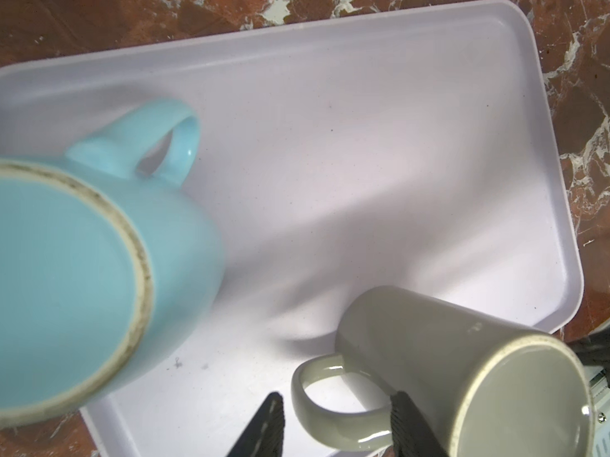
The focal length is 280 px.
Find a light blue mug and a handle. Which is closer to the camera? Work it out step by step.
Light blue mug: at (48, 281), depth ≈ 6.6 cm
Handle: at (329, 422), depth ≈ 12.0 cm
Depths: 6.6 < 12.0
Answer: light blue mug
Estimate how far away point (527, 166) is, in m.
0.255
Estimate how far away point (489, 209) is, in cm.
24.2
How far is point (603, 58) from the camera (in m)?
0.292
